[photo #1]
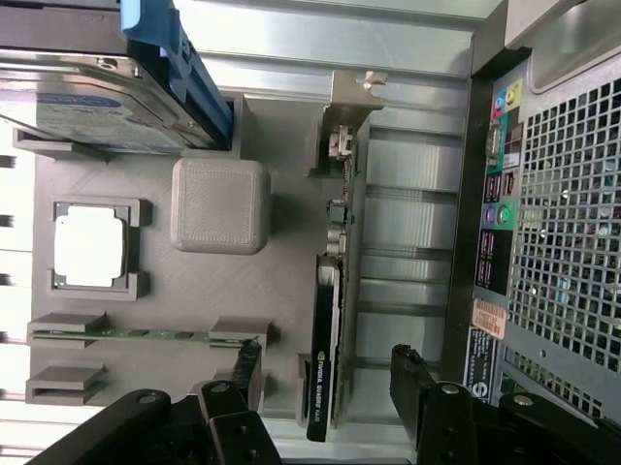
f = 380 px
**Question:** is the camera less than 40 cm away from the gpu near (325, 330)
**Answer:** Yes.

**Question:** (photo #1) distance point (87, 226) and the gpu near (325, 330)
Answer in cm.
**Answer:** 16.3

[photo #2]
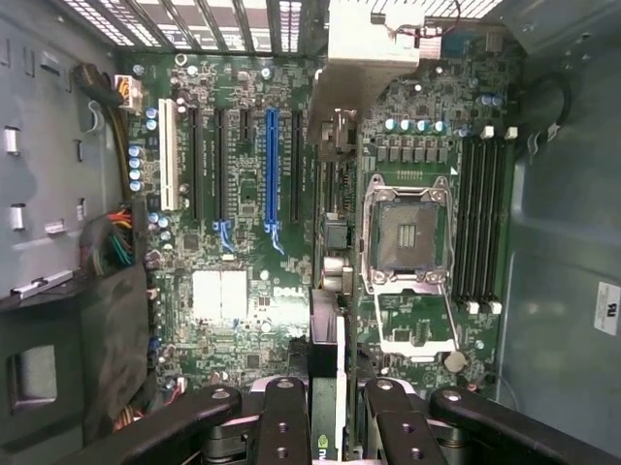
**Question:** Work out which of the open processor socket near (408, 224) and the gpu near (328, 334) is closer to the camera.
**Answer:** gpu

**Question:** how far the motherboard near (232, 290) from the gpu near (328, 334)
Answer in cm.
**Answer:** 20.7

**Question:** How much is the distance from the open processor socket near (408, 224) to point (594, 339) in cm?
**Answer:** 15.0

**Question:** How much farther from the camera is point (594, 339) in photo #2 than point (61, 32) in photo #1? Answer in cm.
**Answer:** 13.1

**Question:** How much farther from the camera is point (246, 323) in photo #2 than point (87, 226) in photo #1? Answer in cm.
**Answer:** 9.4

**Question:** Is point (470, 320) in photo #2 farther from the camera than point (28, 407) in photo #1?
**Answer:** Yes.

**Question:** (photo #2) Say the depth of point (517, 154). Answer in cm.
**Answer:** 32.1

